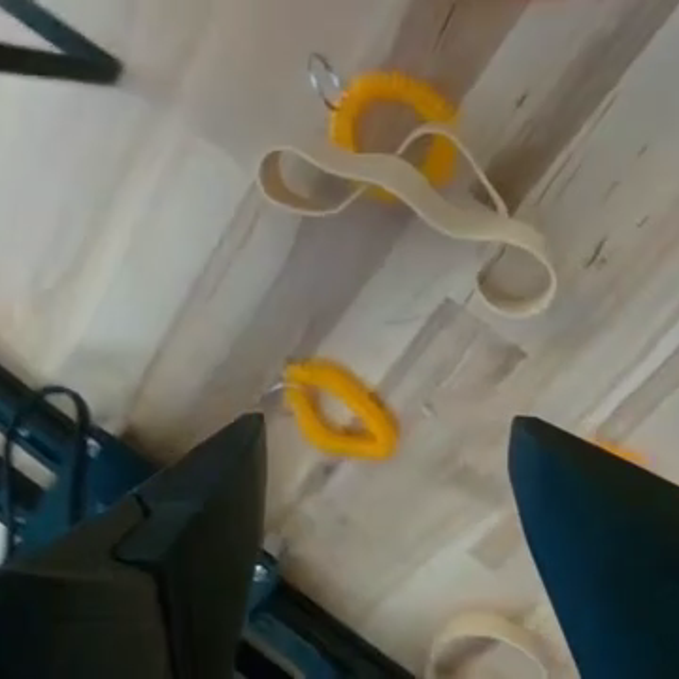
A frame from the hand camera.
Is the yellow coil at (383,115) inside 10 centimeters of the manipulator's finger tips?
No
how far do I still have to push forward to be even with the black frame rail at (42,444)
Something like 19.8 centimeters.
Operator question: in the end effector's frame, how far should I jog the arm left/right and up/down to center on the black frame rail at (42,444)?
Move the gripper 16.8 centimeters to the left and 11.0 centimeters down.
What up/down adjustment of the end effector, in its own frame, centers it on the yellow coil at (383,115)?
The gripper's vertical error to the yellow coil at (383,115), expressed in its own frame, is 5.8 centimeters up.
